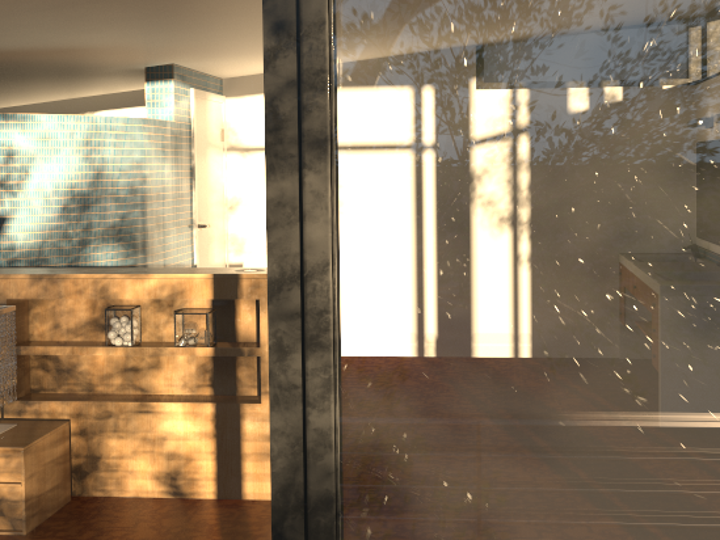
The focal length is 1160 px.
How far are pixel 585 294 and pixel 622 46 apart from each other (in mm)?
409

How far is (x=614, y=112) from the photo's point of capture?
1.88m

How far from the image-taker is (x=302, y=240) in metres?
2.02

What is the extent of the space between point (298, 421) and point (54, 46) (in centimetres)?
454

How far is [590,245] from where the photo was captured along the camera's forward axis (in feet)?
6.25

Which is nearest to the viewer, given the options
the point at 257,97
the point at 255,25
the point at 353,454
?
the point at 353,454

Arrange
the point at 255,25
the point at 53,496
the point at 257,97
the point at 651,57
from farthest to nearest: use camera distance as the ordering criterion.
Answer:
the point at 257,97, the point at 255,25, the point at 53,496, the point at 651,57

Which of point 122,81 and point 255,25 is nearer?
point 255,25

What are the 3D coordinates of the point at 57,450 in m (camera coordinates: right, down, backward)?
(-1.27, 0.75, -4.89)

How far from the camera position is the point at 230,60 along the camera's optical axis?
7624mm

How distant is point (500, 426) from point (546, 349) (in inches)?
6.0

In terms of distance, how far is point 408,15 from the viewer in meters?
1.91

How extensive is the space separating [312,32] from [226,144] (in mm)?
6890

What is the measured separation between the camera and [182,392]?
207 inches

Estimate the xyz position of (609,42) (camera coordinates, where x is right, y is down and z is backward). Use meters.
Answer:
(0.41, -0.37, -1.87)

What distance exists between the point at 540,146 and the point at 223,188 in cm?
693

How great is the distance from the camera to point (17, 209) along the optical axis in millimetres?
6173

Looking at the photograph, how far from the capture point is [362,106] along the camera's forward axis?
1.93 metres

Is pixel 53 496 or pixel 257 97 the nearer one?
pixel 53 496

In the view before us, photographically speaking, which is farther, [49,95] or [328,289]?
[49,95]

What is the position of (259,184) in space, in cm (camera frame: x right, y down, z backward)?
(-76, -65, -872)

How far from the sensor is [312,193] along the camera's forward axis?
6.39 ft

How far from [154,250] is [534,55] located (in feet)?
17.5
